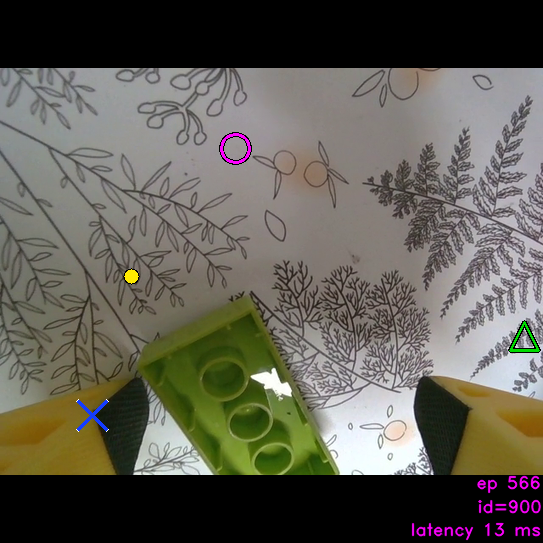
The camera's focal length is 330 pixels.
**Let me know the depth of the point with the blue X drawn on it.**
Looks like 0.070 m.

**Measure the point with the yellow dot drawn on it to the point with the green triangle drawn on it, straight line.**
It comes to 0.135 m.

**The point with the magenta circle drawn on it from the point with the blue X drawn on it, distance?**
I'd say 0.070 m.

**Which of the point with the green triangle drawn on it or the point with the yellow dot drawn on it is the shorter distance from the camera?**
The point with the yellow dot drawn on it is closer.

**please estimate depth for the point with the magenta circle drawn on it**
Close to 0.083 m.

